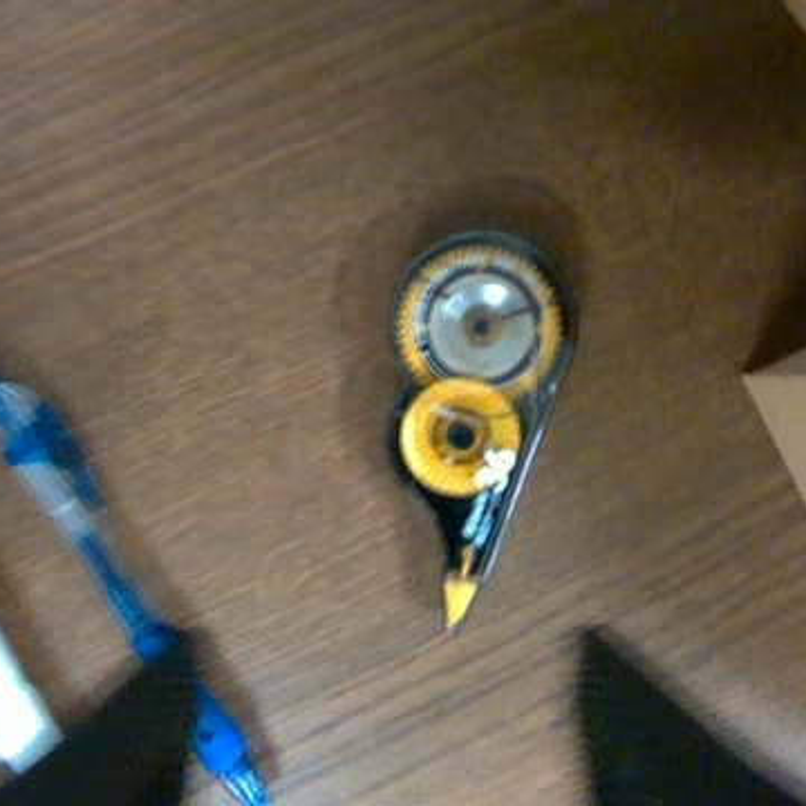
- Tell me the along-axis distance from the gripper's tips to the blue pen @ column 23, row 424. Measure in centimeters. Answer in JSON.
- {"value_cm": 9.9}
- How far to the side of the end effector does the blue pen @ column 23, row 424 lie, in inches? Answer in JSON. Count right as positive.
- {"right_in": -3.8}
